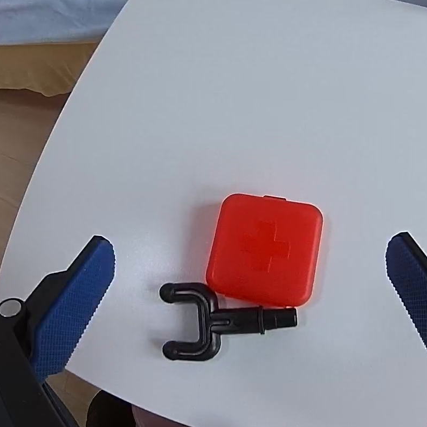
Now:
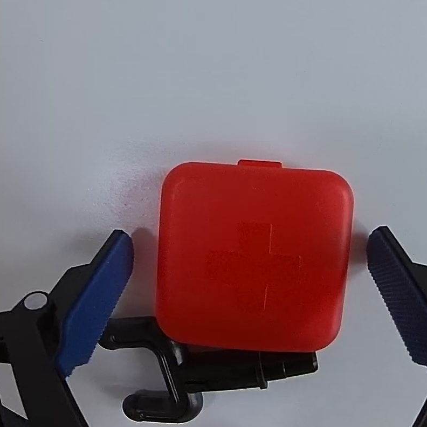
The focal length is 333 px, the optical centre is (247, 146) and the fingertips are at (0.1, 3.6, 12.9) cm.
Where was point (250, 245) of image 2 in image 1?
[262, 234]
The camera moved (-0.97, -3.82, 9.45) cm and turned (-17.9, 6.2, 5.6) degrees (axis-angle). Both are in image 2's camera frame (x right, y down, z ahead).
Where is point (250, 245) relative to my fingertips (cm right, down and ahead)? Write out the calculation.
Match in image 1: (262, 234)
Lens distortion: small
Without the rotation = (262, 234) rotated by (17.9, -6.2, -5.6) degrees = (229, 128)
Disparity in y = 128 − 245 = -117 px
Pixels from centre = 128 − 146 = -18 px
Depth = (focal length × move down − pixels from centre × move ahead) / disparity = (333 × (-3.82) − (-18) × 9.45) / (-117) = (-1272.06 − (-170.1)) / (-117) = -1101.96 / (-117) = 9.4 cm
Right of the camera = (x − centre x) × depth / focal length = (250 − 247) × 9.4 / 333 = 0.1 cm
Down from the camera = (y − centre y) × depth / focal length = (245 − 146) × 9.4 / 333 = 2.8 cm
Offset = (right, down, depth) − fingertips = (0.1, 2.8, 9.4) − (0.1, 3.6, 12.9) = (0.0, -0.8, -3.5) cm
Between the fingers? maybe
